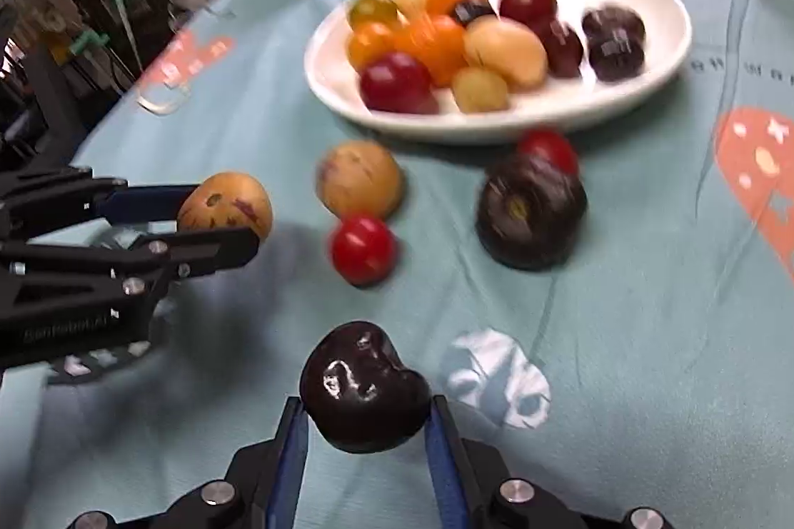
Compared to 6.1 cm, is the dark plum at (365,397) wider? Reply YES or NO. NO.
